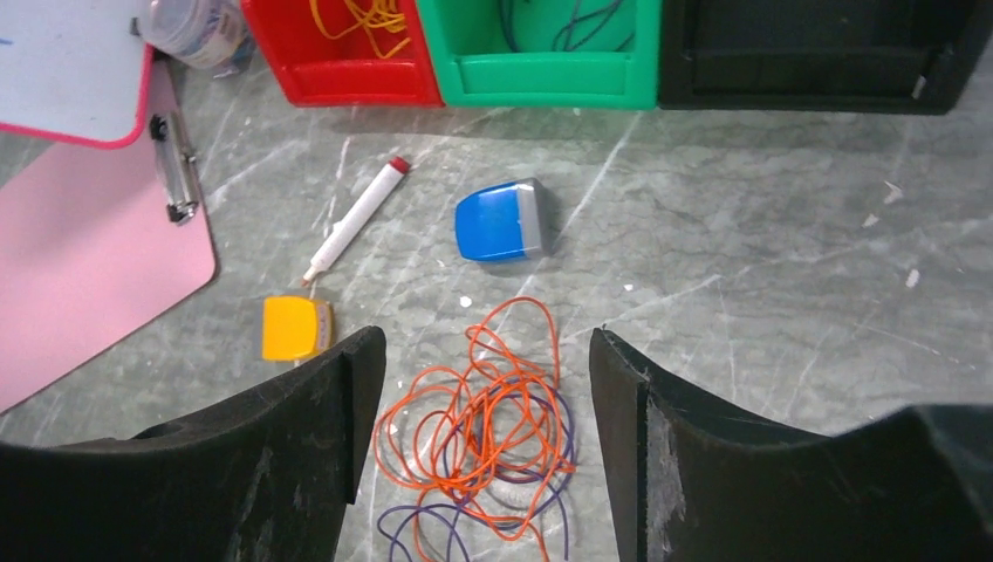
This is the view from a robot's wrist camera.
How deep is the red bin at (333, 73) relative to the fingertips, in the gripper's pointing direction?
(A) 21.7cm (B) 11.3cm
(A) 21.7cm
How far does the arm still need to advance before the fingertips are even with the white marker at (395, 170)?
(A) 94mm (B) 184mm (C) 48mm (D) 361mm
(B) 184mm
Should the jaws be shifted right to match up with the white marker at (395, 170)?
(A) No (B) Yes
(A) No
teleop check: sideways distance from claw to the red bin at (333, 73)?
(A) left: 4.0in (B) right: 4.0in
(A) left: 4.0in
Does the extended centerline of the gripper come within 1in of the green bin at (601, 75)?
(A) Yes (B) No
(B) No
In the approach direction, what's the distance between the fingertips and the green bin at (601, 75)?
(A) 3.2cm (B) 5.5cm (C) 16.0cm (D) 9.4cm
(C) 16.0cm
